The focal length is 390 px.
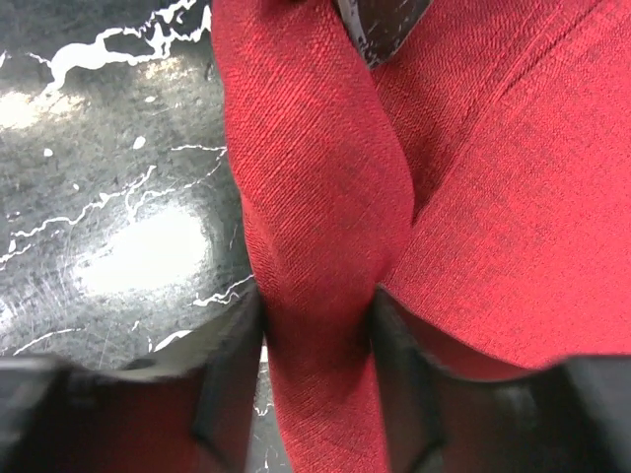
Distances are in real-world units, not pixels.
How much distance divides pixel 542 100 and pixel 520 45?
0.082 ft

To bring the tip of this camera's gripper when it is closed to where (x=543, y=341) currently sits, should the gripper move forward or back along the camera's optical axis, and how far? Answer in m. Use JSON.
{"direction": "forward", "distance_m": 0.030}

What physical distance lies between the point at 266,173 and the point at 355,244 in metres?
0.03

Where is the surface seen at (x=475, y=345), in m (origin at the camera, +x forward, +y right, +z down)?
(0.173, 0.070, 0.047)

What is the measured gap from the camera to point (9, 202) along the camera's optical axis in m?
0.13

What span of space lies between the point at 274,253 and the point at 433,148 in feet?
0.23

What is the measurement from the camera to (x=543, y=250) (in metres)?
0.17

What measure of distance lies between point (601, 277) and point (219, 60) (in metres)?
0.18

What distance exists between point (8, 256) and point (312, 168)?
0.12 metres

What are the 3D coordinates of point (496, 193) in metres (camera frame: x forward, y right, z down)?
(0.156, 0.072, -0.019)

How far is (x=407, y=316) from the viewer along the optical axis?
104 millimetres

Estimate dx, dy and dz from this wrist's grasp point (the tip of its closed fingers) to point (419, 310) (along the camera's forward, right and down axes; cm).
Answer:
(1.4, 4.4, 1.0)

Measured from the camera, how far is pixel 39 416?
36mm

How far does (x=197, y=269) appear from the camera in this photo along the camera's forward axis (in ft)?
0.48

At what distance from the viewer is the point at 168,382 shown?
5.7 centimetres

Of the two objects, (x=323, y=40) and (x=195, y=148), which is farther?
(x=195, y=148)

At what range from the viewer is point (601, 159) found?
0.16 meters

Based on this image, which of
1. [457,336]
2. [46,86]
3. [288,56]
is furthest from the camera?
[457,336]

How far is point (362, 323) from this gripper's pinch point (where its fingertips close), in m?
0.03

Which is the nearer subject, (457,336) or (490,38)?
(490,38)

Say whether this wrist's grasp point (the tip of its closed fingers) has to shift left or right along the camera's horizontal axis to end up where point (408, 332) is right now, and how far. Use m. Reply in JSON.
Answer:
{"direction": "right", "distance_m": 0.023}

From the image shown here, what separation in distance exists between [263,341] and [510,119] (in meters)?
0.13

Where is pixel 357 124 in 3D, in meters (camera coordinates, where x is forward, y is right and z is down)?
(0.106, 0.010, -0.032)

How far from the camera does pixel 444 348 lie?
83 millimetres

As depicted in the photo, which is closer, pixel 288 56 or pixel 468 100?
pixel 288 56

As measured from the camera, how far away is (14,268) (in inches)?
5.40

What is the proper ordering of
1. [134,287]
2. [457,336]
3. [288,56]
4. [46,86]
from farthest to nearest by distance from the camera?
[457,336], [134,287], [46,86], [288,56]
